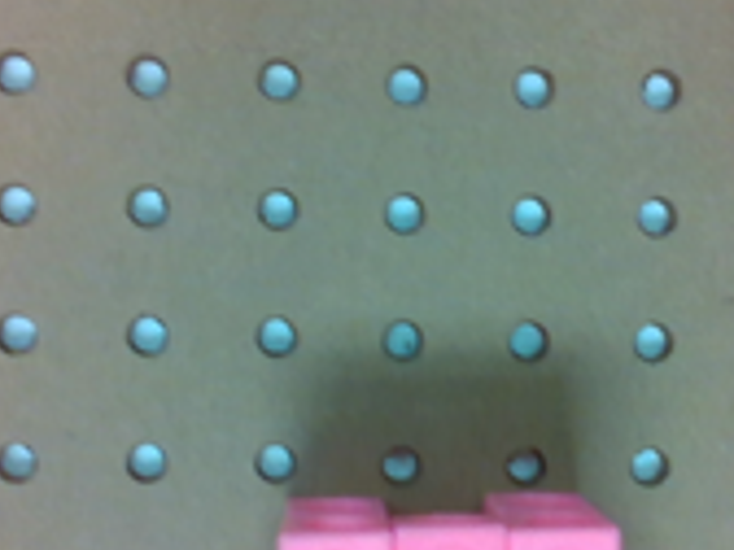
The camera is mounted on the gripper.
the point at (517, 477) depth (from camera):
10.6 inches.
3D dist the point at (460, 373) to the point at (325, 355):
1.1 inches.
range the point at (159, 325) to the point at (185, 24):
2.3 inches.
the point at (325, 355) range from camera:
10.5 inches.
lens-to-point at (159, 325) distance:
10.6 inches.
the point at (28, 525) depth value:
10.4 inches.
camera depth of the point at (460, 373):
10.5 inches.
